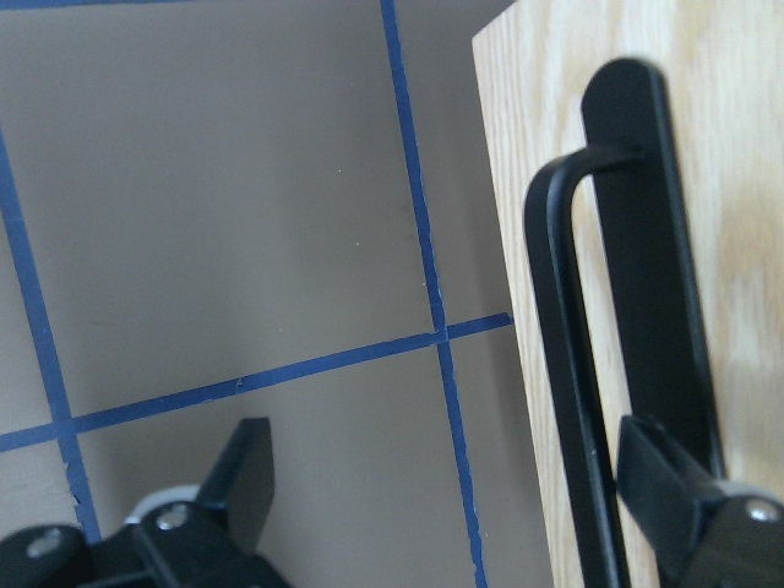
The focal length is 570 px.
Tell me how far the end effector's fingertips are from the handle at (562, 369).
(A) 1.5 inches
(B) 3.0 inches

A

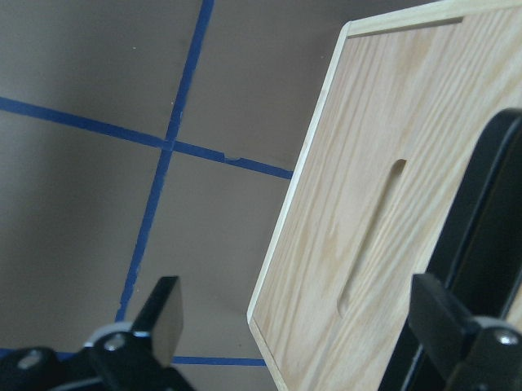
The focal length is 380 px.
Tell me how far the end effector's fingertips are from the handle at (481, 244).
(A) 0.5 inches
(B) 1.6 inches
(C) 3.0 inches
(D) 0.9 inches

C

